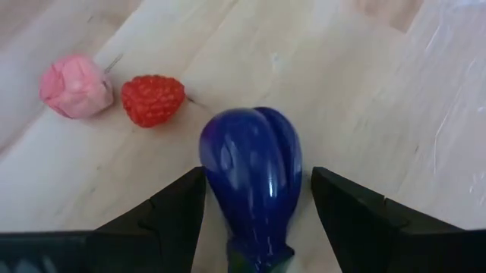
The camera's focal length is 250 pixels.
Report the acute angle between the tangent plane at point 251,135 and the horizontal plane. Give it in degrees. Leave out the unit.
7
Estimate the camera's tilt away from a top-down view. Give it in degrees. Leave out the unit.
15
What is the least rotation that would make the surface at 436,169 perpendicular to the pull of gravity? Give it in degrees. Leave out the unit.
0
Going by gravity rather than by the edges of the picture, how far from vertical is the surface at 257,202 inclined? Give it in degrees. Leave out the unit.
72
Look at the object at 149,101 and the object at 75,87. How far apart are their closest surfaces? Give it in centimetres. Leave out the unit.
1.1
